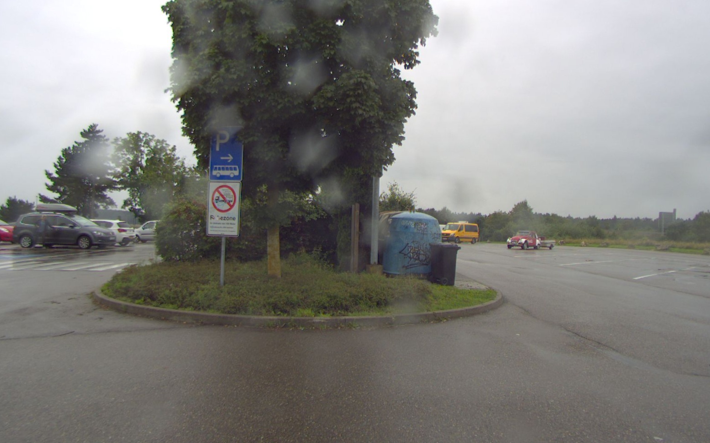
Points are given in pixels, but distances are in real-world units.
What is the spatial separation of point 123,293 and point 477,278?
8454mm

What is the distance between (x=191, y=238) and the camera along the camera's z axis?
11.6 meters

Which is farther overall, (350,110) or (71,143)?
(71,143)

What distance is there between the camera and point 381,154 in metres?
8.01

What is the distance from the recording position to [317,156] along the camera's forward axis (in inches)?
300

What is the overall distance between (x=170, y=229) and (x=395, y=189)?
895 cm

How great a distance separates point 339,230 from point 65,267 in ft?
24.4

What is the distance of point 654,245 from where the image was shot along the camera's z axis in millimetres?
48238

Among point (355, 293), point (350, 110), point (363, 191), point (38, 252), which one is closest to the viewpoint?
point (350, 110)

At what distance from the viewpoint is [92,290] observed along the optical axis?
7.80 m

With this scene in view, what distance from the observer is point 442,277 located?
10248mm

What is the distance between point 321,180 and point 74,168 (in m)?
59.8

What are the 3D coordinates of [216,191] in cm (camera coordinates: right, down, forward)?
(-234, -48, 750)

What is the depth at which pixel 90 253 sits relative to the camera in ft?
69.6

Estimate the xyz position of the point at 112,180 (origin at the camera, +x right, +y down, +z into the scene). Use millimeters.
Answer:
(-31036, -5066, 55808)

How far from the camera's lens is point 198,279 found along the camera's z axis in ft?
25.6

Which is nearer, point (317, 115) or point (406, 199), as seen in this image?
point (317, 115)

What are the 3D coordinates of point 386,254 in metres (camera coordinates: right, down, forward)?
(0.80, 0.80, 11.57)

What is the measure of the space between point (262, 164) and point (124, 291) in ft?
10.5

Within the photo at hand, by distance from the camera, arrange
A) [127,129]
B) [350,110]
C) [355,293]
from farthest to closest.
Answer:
[127,129], [355,293], [350,110]

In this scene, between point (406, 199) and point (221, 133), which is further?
point (406, 199)

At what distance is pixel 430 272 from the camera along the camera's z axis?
10.6 meters

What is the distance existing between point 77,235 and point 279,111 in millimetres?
18885
